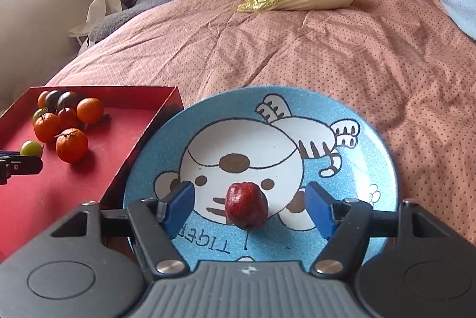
At what distance from the camera does the orange at (90, 108) appear? I need it in mm. Use a full sentence.
The distance from the camera to the orange at (90, 108) is 281 millimeters.

Give the depth of the green fruit at (30, 149) relative to the camera. I need it in mm. Use a full sentence.
The photo places the green fruit at (30, 149) at a depth of 205 millimeters.

Quick check: width of the red fruit at (245, 202)? I need it in mm. Use a full sentence.
A gripper closing on the red fruit at (245, 202) needs an opening of about 29 millimeters.

